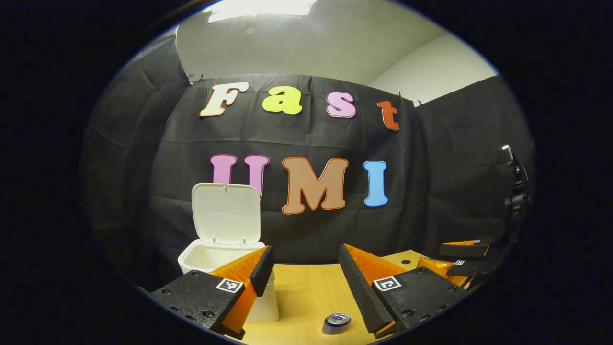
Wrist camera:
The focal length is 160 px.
- From the camera, how far is the point at <391, 172> (inches)? Round it.
- ~30 in
- Is the point at <302, 111> at less than 16 in from the camera? Reply YES or NO.
- NO
- Camera distance of the point at <232, 279> (inches)? Round it.
- ~3 in
- Please estimate how far the point at <232, 279> lies from the point at <336, 130>. Answer in inches. Round it.
- ~32 in
- Of the point at <274, 63> and the point at <336, 130>, which is a longer way from the camera?
- The point at <274, 63>
- What's the depth to the point at <356, 246> (inches)? Round it.
- ~28 in
- Quick one: depth of the point at <319, 244> (inches)? Round it.
- ~28 in
